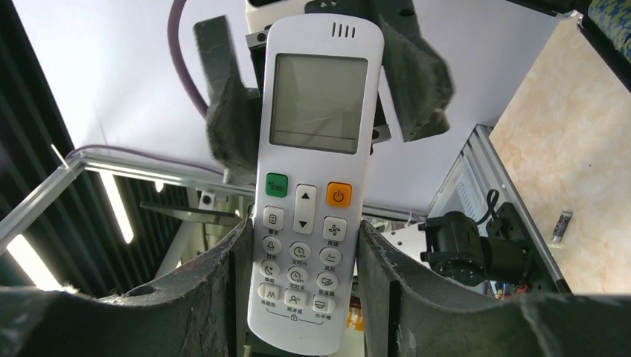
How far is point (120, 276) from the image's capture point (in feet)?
10.967

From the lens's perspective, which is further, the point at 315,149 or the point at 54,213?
the point at 54,213

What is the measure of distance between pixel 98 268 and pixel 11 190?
123.6cm

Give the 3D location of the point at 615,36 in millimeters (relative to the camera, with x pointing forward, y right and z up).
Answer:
(333, 312, 150)

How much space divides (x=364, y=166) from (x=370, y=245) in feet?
0.106

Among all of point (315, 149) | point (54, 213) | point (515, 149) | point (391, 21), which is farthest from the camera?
point (54, 213)

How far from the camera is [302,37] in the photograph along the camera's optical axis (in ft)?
0.408

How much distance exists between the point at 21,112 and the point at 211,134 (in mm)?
2758

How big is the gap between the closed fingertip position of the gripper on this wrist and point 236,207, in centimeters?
74.6

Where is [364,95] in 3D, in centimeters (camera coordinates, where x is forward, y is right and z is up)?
(12.3, 1.9, 3.3)

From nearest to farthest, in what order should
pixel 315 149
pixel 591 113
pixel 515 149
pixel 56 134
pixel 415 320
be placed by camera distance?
pixel 415 320 < pixel 315 149 < pixel 591 113 < pixel 515 149 < pixel 56 134

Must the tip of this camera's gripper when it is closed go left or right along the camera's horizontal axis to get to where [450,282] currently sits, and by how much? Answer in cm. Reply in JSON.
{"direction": "right", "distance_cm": 3.7}

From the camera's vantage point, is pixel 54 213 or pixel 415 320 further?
pixel 54 213

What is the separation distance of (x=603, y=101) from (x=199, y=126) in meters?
0.715

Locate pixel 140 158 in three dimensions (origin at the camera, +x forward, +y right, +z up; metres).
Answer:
(0.836, -0.459, 0.057)

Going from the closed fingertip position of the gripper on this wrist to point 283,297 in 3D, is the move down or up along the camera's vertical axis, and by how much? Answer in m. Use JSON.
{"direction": "down", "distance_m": 0.031}

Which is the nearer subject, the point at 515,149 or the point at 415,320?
the point at 415,320

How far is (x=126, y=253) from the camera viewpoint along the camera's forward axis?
335.6 centimetres

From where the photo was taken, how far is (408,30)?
140mm

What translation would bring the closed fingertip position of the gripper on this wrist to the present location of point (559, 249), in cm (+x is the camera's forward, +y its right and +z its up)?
(26.2, 31.9, -6.9)

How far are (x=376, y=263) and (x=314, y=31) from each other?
3.49 inches

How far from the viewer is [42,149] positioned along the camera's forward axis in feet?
7.451

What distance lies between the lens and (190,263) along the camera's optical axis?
92 mm

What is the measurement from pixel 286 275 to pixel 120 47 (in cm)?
69.4

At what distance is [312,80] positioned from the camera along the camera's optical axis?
127mm

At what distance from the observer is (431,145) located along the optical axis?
28.22 inches

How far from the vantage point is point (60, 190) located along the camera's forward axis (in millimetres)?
743
